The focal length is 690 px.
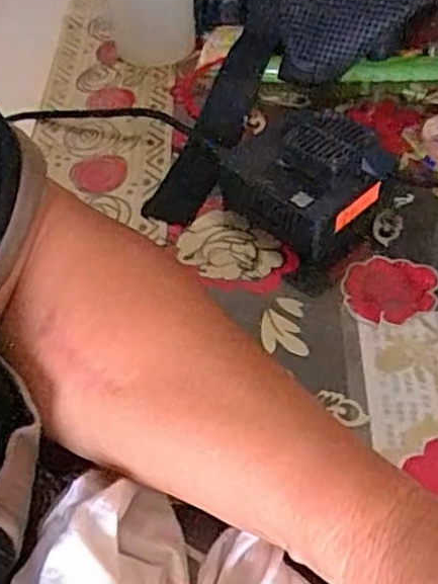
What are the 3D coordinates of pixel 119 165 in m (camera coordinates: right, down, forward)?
(-0.065, -0.083, 0.445)

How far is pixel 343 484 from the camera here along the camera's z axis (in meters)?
0.223

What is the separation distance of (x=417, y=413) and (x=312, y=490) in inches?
4.52

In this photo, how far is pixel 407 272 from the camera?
0.371m

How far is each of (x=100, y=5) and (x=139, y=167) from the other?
0.847ft

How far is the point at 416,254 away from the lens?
382 millimetres

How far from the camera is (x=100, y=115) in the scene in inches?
18.40

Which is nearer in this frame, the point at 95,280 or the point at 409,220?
the point at 95,280

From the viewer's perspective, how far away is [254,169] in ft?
1.370

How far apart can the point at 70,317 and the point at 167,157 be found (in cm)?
20.1

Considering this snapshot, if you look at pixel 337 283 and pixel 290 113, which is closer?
pixel 337 283

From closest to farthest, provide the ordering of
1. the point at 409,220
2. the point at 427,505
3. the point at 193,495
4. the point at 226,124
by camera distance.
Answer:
the point at 427,505, the point at 193,495, the point at 409,220, the point at 226,124

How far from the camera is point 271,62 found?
1.581 ft

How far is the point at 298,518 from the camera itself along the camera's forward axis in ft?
0.728

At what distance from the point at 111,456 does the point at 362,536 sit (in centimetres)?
10.3

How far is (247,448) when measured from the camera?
0.236 m

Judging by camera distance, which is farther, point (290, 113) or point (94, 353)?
point (290, 113)

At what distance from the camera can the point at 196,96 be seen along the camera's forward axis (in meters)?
0.486

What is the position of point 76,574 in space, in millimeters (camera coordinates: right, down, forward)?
(-49, 97, 241)

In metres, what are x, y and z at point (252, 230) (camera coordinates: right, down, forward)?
(0.019, -0.036, 0.398)

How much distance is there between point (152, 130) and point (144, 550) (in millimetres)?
284

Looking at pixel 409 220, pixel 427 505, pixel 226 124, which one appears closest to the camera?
pixel 427 505

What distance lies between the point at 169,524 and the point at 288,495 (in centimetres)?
8.1
